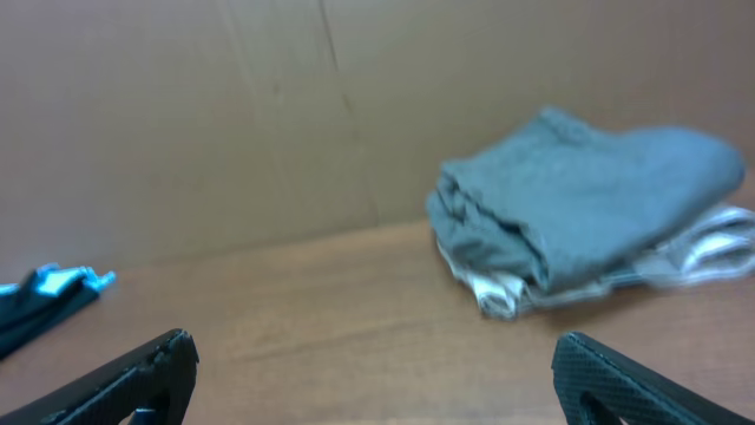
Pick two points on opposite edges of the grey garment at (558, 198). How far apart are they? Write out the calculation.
Actual span ≈ 28.6 cm
Endpoints: (454, 256), (687, 129)
Span in the image = √((687 − 454)² + (256 − 129)²) = 265 px
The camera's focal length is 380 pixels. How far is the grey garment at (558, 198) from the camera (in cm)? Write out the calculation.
Distance from the camera = focal length × actual span / span in the image = 380 × 28.6 / 265 = 41.0 cm
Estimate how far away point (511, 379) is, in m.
0.316
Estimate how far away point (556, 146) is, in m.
0.511
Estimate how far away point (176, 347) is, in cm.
8.6
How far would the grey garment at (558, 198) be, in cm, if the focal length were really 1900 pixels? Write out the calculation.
Distance from the camera = focal length × actual span / span in the image = 1900 × 28.6 / 265 = 205.1 cm
